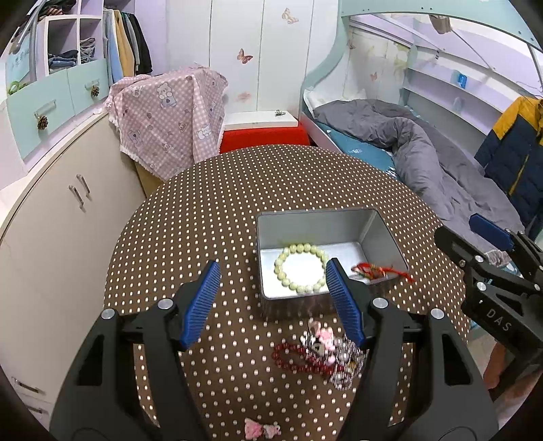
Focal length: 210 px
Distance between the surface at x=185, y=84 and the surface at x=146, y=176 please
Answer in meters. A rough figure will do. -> 0.58 m
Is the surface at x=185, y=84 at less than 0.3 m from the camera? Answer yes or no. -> no
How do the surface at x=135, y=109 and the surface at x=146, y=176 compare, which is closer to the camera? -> the surface at x=135, y=109
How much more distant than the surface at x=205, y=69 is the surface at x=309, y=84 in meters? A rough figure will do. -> 0.43 m
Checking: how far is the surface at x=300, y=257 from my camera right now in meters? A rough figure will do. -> 0.25 m
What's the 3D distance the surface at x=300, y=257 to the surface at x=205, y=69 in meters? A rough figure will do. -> 1.39 m
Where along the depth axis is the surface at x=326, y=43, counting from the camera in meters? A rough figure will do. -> 1.29 m
